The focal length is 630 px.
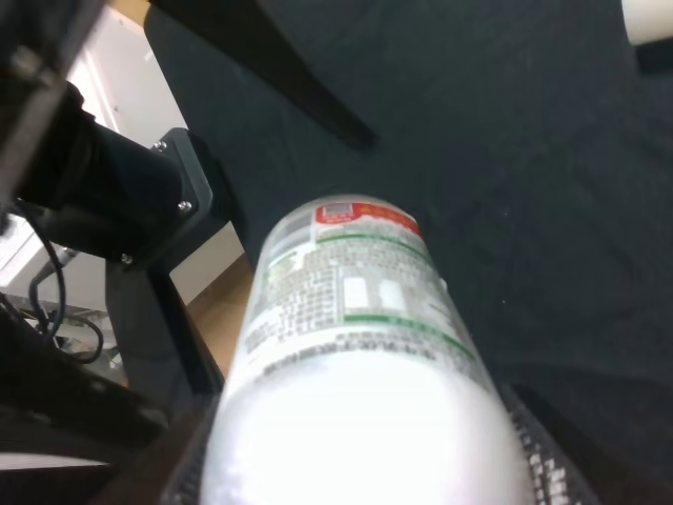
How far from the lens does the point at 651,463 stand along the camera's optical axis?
1.128 ft

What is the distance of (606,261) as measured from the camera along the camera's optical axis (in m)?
0.377

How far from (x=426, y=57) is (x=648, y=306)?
0.222 m

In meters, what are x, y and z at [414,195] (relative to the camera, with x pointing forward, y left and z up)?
(0.442, -0.057, 0.043)

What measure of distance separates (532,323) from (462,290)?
49mm

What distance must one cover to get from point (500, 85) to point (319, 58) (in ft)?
0.497

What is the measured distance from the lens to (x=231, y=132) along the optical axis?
54.4 centimetres

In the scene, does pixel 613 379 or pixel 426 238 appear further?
pixel 426 238

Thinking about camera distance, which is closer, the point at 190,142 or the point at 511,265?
the point at 511,265

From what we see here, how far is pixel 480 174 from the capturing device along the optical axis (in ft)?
1.380

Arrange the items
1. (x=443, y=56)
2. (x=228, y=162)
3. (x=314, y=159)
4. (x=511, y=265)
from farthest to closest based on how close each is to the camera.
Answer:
1. (x=228, y=162)
2. (x=314, y=159)
3. (x=443, y=56)
4. (x=511, y=265)

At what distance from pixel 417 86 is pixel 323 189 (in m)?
0.102

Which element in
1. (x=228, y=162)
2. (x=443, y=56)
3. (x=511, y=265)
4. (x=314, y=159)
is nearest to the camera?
(x=511, y=265)

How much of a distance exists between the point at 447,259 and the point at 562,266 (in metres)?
0.072

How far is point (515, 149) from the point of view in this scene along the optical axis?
1.349ft

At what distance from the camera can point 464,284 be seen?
0.414 metres

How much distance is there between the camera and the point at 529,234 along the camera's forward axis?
40.0cm

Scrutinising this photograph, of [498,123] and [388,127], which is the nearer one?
[498,123]

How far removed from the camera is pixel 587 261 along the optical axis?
1.252 ft

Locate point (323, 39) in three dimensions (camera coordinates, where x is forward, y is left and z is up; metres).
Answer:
(0.502, 0.008, 0.171)

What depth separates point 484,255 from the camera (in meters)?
0.411

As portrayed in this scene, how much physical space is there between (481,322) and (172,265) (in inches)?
10.74

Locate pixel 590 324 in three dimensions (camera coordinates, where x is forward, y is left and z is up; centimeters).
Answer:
(37.4, -15.0, -4.0)
